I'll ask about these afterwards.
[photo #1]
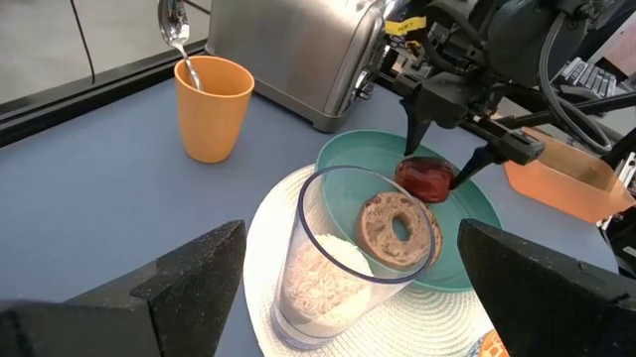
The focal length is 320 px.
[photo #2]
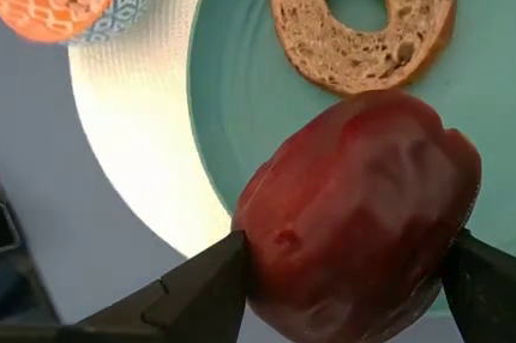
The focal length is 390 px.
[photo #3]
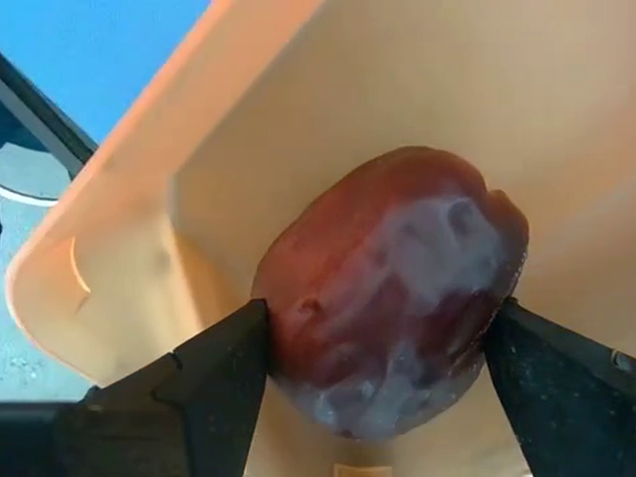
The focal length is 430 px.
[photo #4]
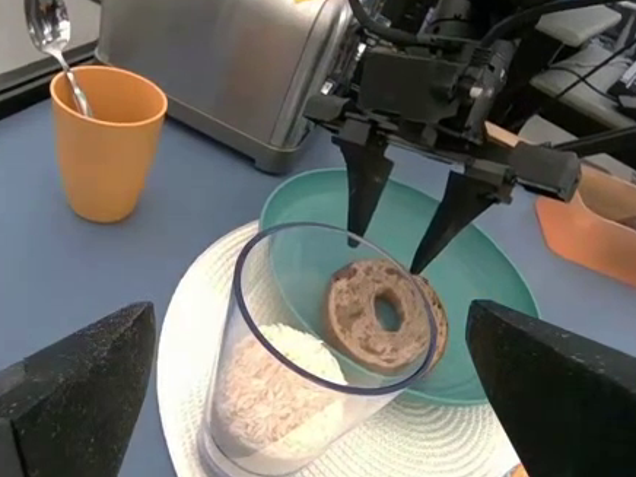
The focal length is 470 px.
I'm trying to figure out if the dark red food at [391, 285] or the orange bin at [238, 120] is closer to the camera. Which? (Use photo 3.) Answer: dark red food
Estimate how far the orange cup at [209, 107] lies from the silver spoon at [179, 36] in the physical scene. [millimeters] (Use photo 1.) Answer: 78
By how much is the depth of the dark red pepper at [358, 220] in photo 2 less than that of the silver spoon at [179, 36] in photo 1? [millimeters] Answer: 231
